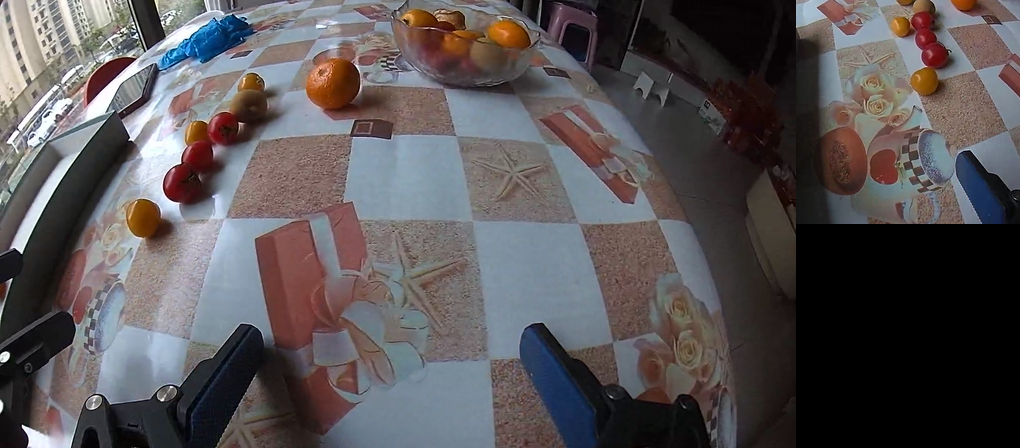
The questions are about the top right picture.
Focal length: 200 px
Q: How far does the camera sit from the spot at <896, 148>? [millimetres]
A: 153
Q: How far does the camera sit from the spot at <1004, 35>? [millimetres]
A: 224
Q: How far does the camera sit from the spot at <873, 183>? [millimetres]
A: 139
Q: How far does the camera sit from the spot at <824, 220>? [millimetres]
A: 122
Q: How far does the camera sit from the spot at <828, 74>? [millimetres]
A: 182
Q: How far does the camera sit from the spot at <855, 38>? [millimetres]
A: 206
